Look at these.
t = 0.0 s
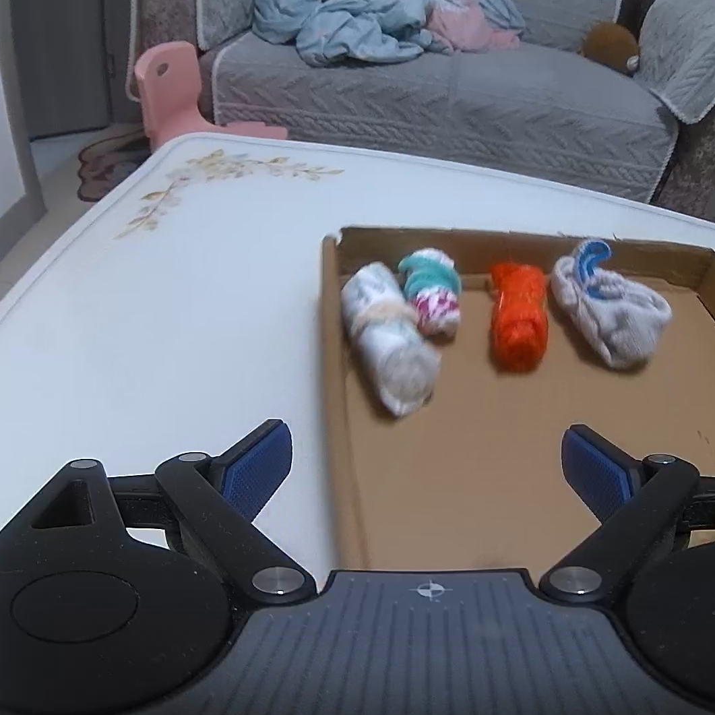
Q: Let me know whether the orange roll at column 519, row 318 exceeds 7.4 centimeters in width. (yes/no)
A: no
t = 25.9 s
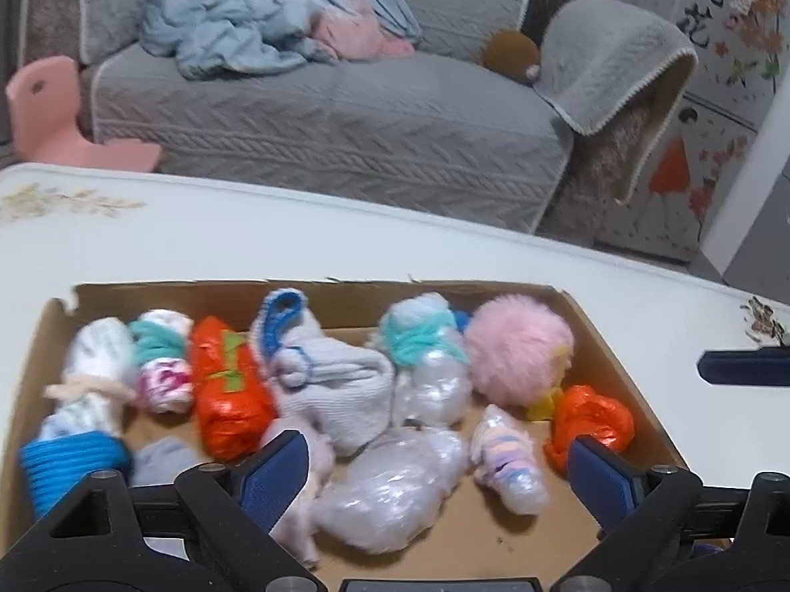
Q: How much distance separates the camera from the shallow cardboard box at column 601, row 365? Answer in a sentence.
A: The depth of the shallow cardboard box at column 601, row 365 is 29.7 centimeters.
